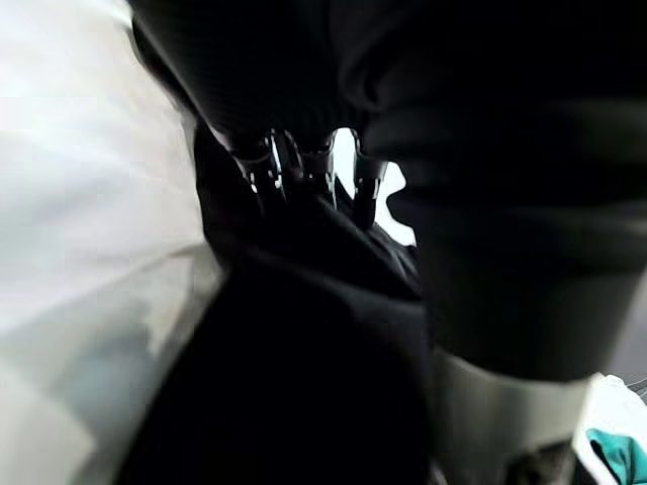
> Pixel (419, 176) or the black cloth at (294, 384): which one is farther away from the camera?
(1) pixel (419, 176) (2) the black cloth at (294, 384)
(2) the black cloth at (294, 384)
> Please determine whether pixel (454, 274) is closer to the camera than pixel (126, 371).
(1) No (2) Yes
(2) Yes
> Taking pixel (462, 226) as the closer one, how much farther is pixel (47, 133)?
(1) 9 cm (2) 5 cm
(1) 9 cm
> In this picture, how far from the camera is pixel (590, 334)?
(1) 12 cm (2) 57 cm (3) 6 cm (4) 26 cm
(3) 6 cm
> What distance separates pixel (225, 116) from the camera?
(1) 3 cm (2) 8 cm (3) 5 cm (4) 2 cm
(2) 8 cm
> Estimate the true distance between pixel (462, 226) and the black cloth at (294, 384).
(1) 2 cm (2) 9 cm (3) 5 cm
(2) 9 cm
